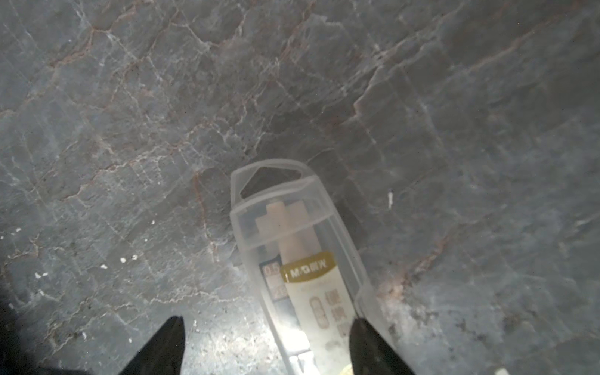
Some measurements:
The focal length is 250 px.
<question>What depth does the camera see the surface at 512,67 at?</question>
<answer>10.2 cm.</answer>
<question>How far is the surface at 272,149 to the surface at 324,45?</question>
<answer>4.5 cm.</answer>
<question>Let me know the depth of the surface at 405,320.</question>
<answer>11.8 cm.</answer>
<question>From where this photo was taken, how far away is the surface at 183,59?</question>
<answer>10.7 cm.</answer>
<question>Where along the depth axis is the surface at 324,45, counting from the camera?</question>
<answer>10.4 cm.</answer>
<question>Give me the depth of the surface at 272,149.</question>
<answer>11.1 cm.</answer>
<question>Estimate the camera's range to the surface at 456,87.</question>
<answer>10.3 cm.</answer>
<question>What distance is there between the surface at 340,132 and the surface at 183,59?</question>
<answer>7.7 cm.</answer>
